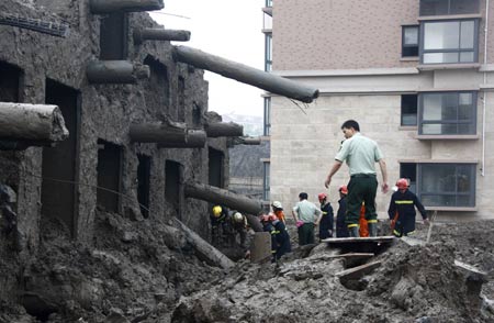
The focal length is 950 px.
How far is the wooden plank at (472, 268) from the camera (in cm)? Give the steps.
Opposite edges: (453, 262), (486, 275)
Actual size: about 40.7 cm
Apparent size = sqrt((486 - 453)^2 + (275 - 262)^2) = 35 px
Depth = focal length * actual size / apparent size = 950 * 40.7 / 35 = 1104.7 cm
